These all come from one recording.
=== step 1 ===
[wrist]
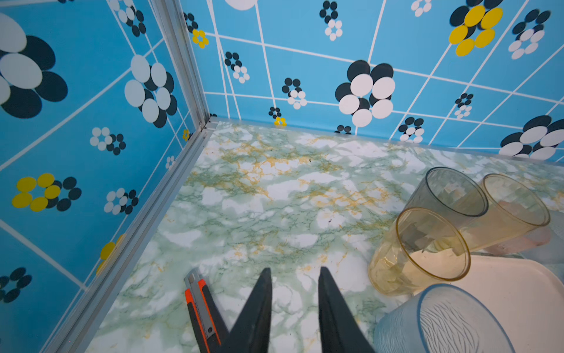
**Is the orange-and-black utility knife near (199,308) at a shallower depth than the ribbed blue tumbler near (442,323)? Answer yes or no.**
no

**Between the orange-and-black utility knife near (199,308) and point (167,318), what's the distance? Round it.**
roughly 0.04 m

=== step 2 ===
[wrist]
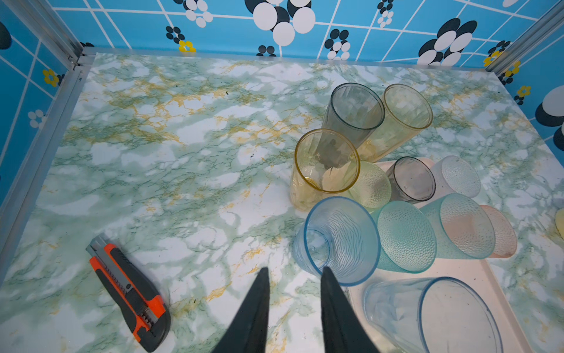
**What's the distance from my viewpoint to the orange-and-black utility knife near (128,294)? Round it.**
roughly 0.25 m

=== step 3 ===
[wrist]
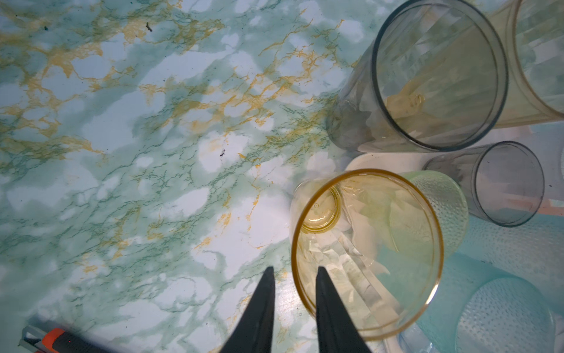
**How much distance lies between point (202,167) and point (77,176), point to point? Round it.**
roughly 0.13 m

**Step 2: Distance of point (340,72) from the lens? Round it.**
roughly 0.52 m

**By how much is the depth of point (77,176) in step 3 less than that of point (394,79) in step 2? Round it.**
0.33 m

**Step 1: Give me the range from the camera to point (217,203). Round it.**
roughly 0.40 m

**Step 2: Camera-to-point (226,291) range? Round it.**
roughly 0.29 m

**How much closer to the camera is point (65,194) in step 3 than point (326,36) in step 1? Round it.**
0.23 m

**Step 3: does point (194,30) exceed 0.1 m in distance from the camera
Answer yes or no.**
yes

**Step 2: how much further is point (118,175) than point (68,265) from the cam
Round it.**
roughly 0.06 m

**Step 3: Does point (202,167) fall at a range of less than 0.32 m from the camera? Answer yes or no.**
yes

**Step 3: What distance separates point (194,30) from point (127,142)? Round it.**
roughly 0.14 m

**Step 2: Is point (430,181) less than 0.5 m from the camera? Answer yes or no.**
yes

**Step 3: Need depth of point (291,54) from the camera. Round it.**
roughly 0.24 m

